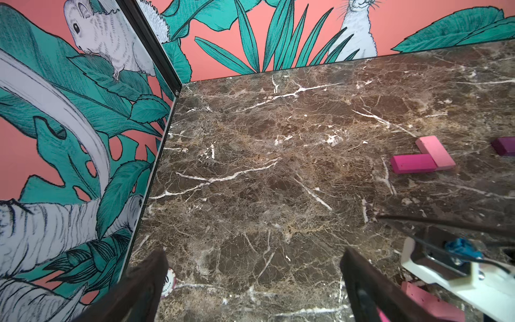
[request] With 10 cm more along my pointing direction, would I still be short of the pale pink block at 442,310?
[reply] No.
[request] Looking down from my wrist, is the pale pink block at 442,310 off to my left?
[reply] No.
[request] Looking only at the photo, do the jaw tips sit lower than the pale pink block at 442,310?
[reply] No.
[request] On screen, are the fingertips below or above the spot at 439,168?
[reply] Below.
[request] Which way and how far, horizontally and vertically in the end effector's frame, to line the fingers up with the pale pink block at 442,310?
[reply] Right: 23.6 cm / down: 17.4 cm.
